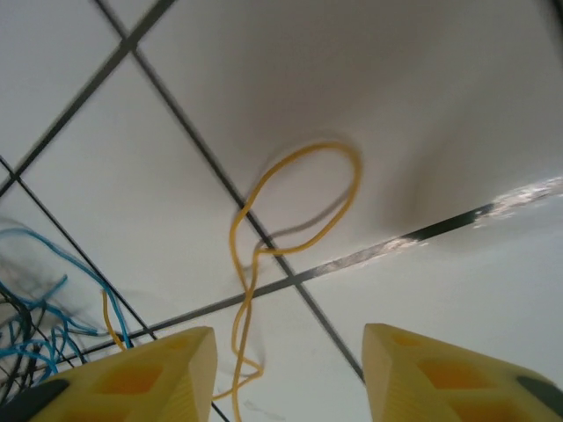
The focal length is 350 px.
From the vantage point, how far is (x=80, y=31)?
0.378 feet

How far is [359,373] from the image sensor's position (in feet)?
0.48

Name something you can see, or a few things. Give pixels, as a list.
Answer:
- yellow wire [235,242]

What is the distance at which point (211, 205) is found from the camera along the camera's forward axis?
0.13m

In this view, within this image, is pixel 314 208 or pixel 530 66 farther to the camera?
pixel 314 208

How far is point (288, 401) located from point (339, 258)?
0.09 meters

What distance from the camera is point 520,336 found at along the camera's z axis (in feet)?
0.37

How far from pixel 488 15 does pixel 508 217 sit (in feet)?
0.17

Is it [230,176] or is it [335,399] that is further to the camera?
[335,399]

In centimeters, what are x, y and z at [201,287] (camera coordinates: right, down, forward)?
(-3.5, 3.2, 15.5)

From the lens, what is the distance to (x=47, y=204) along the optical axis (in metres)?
0.16

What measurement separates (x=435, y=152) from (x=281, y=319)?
0.09 meters

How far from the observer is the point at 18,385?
0.939ft

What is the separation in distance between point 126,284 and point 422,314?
0.451 feet

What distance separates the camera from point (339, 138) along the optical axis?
0.10 m

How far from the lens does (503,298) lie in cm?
10.9

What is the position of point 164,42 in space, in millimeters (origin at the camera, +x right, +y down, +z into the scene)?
(-36, -54, 107)

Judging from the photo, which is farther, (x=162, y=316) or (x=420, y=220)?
(x=162, y=316)
